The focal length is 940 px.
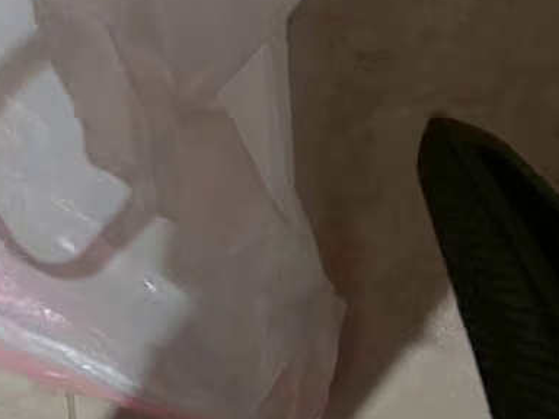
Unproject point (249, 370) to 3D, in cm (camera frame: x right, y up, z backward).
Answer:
(-1.1, -5.0, -30.0)

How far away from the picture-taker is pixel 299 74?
0.274 meters

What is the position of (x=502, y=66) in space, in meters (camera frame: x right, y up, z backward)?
(0.060, 0.040, -0.271)

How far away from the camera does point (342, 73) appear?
27.4cm

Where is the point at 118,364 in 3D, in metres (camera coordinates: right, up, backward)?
(-0.051, -0.049, -0.294)

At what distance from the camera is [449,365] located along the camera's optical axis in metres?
0.332

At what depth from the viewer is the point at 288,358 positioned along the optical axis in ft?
1.001

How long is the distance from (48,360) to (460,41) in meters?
0.155

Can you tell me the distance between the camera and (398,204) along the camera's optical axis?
29.7 cm

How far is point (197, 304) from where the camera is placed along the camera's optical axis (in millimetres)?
289

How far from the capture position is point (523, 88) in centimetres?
27.5

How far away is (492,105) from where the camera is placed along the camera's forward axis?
0.278 meters

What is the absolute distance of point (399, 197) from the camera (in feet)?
0.971
